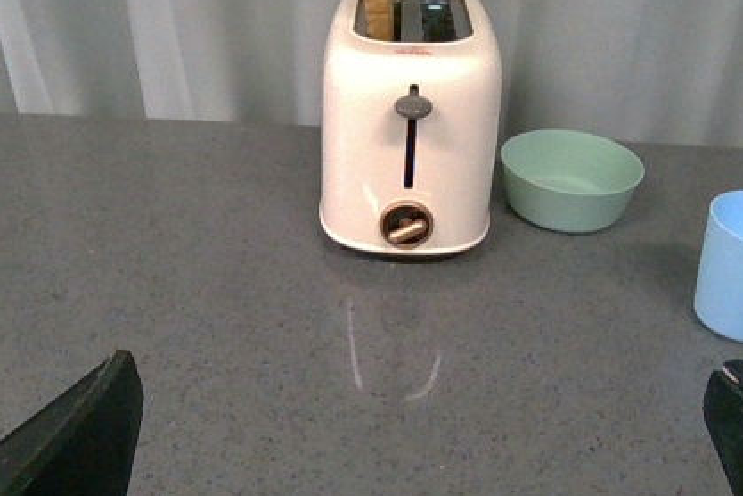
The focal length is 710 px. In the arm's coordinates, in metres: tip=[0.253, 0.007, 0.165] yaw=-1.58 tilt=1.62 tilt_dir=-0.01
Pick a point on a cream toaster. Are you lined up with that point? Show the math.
Cream toaster: pixel (410, 120)
Where the gripper would land if lowered straight down: below the picture
Error right in the picture ≈ 0.032 m
Error up in the picture ≈ 0.378 m
Picture right, in the arm's axes = (cos(yaw), sin(yaw)) = (cos(-1.58), sin(-1.58)) = (-0.009, -1.000)
Picture up, in the arm's axes = (-sin(yaw), cos(yaw)) = (1.000, -0.009)
Move = error right × picture right + error up × picture up = 0.032 × (-0.009, -1.000) + 0.378 × (1.000, -0.009) = (0.378, -0.035) m
New position = tip + move = (0.253, 0.007) + (0.378, -0.035) = (0.631, -0.028) m
Length of the move = √(0.378² + (-0.035)²) = 0.380 m
Lined up (within 0.02 m)? 0.380 ≥ 0.02, so no
